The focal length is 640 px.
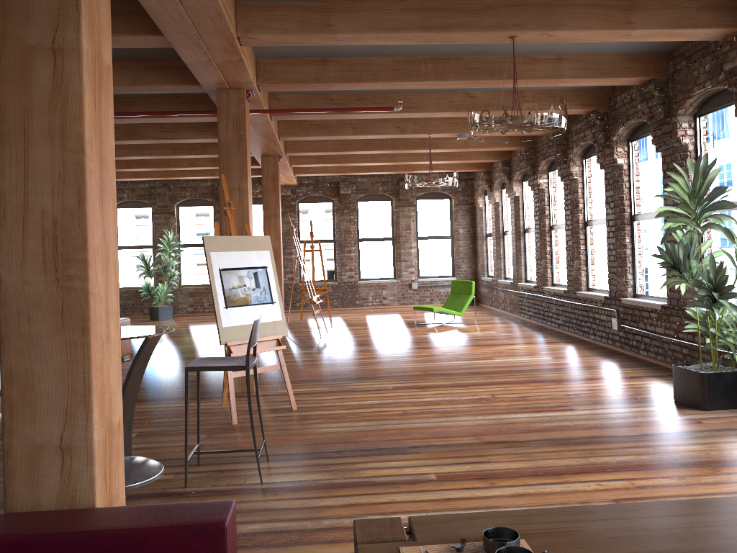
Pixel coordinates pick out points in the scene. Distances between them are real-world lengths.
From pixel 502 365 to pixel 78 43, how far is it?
6.30 metres

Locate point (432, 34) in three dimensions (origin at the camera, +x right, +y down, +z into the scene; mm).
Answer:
(523, -1722, 5180)

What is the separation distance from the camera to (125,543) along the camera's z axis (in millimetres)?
1845

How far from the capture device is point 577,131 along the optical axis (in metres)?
9.24

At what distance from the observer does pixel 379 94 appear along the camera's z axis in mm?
8046

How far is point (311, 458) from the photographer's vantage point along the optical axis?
4.30 m

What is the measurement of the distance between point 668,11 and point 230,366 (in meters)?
4.48

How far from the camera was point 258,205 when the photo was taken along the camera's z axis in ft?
51.9

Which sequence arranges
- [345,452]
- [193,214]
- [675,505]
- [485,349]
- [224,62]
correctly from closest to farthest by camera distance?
[675,505], [345,452], [224,62], [485,349], [193,214]

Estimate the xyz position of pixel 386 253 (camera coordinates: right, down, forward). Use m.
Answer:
(0.46, 0.17, 15.99)

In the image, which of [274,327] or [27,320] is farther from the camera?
[274,327]

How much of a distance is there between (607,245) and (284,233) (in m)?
8.91

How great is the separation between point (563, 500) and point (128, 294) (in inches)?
544

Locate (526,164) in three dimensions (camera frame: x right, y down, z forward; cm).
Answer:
(277, -145, 1120)

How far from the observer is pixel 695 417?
4984 mm

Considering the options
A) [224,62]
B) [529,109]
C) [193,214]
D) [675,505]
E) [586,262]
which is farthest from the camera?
[193,214]

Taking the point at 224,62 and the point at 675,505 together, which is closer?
the point at 675,505

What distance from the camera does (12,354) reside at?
6.73 feet

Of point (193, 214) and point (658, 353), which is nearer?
point (658, 353)

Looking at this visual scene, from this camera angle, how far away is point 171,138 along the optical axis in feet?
30.6

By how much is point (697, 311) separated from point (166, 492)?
4.52 metres

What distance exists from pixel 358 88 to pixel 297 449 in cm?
389

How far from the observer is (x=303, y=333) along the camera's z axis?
36.6 ft
